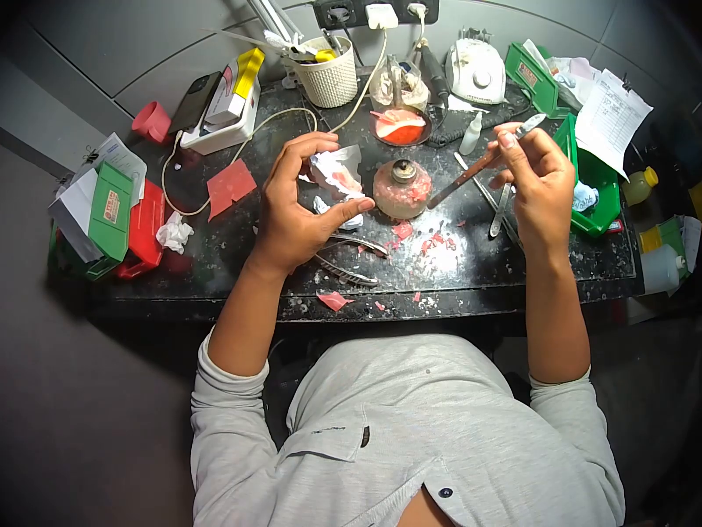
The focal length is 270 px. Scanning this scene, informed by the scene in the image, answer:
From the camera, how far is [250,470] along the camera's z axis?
0.212 m

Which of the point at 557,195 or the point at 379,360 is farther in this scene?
the point at 379,360

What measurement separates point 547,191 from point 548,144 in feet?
0.179

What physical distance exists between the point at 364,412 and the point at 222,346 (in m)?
0.190

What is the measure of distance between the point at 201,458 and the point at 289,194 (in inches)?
12.92

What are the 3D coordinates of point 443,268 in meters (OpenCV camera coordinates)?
(0.121, 0.005, 0.337)

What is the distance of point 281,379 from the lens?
0.456 metres

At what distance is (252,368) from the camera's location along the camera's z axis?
1.033 feet

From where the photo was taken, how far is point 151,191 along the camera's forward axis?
390mm

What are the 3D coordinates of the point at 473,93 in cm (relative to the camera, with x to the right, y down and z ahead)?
(21.3, -29.8, 36.6)

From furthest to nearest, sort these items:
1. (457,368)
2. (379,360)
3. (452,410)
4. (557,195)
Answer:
1. (379,360)
2. (457,368)
3. (452,410)
4. (557,195)

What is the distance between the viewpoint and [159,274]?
394mm

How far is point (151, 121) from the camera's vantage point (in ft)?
1.270

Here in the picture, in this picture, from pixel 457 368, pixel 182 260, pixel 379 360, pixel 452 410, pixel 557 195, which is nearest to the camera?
pixel 557 195

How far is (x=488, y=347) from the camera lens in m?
0.547

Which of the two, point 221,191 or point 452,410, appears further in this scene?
point 221,191

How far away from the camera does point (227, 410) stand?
295 millimetres

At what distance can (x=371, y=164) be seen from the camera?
38.5 cm

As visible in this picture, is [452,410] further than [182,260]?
No

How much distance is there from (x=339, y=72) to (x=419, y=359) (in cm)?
43.0

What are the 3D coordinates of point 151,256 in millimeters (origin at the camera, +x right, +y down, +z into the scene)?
(-339, -16, 367)

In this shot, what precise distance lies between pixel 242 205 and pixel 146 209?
0.193 metres

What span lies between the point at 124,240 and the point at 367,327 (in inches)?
17.16
